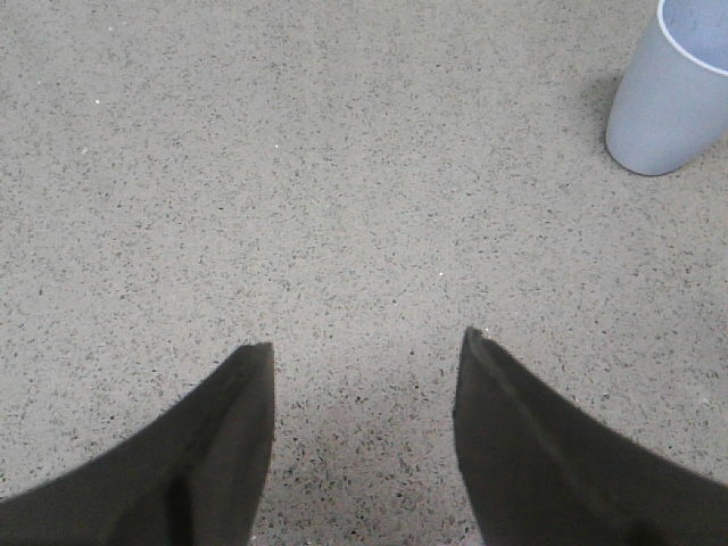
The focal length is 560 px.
Pixel (435, 96) has a depth from the camera of 41.3 cm.
Pixel (435, 39) has a depth from the camera of 44.1 cm.
Pixel (46, 79) has a depth from the camera of 41.3 cm.
Pixel (135, 262) has a depth from the camera of 34.4 cm.
Pixel (672, 215) has a depth from the camera of 36.8 cm.
Pixel (189, 296) has a depth from the camera of 33.4 cm.
